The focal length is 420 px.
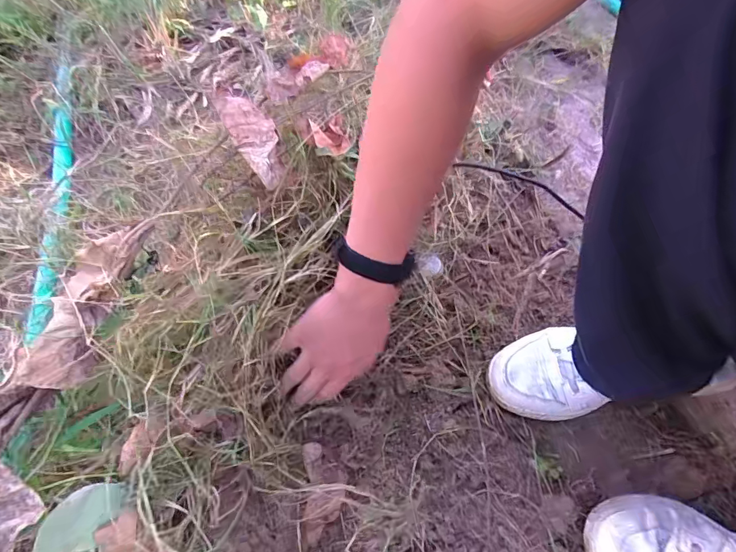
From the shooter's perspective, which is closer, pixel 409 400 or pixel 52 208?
pixel 409 400

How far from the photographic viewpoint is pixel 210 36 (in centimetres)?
91.9

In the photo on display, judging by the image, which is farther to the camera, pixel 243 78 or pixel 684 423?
pixel 243 78

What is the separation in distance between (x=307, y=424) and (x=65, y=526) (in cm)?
24.5

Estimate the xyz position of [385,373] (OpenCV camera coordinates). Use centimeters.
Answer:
(2.2, 12.5, 53.4)

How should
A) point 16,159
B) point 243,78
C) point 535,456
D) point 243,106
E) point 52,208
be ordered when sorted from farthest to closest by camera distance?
point 243,78, point 16,159, point 52,208, point 535,456, point 243,106

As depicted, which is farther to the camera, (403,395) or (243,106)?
(403,395)

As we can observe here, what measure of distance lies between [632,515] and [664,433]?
129 millimetres

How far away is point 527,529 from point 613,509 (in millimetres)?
92

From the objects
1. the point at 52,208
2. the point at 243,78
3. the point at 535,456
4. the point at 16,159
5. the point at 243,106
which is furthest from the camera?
the point at 243,78

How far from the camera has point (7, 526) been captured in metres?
0.31

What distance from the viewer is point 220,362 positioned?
420 mm

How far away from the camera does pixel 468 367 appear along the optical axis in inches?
21.22

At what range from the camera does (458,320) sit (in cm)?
58.6

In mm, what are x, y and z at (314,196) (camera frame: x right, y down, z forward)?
(-61, -92, 480)

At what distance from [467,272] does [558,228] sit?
0.17m

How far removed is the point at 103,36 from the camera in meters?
0.86

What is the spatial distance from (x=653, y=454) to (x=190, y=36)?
113.5 centimetres

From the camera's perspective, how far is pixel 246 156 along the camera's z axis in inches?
17.45

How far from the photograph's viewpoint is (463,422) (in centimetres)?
50.7

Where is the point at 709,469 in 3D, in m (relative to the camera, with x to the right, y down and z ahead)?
(0.378, 0.214, 0.461)

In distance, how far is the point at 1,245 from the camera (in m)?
0.58

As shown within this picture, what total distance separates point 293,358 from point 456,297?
24.8 centimetres
